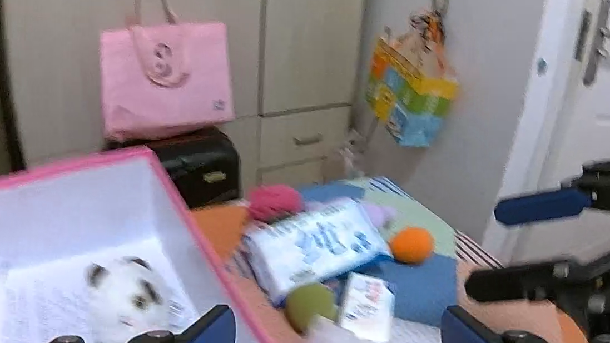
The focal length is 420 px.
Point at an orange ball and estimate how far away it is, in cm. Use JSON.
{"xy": [413, 244], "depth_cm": 43.2}
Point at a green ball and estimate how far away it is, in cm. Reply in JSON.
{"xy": [310, 304], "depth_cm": 34.2}
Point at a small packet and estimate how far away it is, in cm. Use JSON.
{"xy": [368, 304], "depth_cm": 36.3}
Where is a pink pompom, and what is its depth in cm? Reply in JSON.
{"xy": [273, 201], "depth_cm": 43.2}
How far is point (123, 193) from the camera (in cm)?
38.3
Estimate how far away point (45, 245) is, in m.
0.35
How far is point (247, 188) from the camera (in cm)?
132.3
